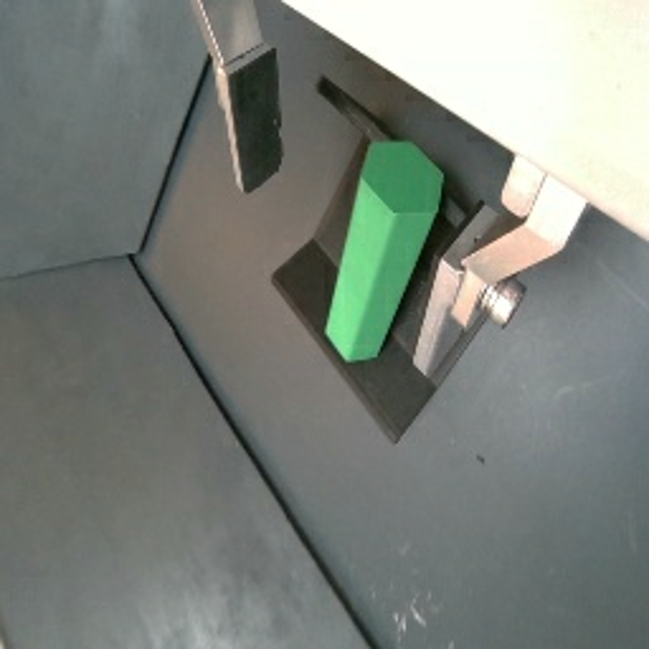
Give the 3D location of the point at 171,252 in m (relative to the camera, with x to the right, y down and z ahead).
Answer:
(-0.142, -0.053, 0.383)

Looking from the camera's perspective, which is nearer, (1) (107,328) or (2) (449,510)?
(2) (449,510)

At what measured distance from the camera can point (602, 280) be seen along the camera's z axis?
0.693ft

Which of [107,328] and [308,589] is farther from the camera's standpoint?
[107,328]

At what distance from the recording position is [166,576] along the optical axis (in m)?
0.308

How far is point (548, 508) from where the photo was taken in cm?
23.4

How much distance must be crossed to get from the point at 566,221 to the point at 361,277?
12.0cm

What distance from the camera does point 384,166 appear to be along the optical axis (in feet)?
0.598

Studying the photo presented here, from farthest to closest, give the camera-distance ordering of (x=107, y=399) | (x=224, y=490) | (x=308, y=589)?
(x=107, y=399), (x=224, y=490), (x=308, y=589)

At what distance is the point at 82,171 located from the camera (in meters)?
0.361

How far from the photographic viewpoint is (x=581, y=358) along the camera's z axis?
0.219 m

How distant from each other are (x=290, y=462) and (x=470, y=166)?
217 millimetres

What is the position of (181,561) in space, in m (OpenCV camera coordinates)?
(-0.108, 0.141, 0.312)

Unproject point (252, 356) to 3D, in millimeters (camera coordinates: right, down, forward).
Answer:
(-56, 21, 342)

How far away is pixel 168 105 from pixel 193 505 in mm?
258

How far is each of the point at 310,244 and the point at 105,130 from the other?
20.9 centimetres

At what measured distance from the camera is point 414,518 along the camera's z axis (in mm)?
278

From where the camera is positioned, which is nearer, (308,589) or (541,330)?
(541,330)

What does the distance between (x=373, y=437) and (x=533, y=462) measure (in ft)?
0.339

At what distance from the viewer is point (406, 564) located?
0.931 feet

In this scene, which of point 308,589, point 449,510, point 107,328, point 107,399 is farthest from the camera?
point 107,328

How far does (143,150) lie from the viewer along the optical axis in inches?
14.03

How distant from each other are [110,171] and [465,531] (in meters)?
0.371
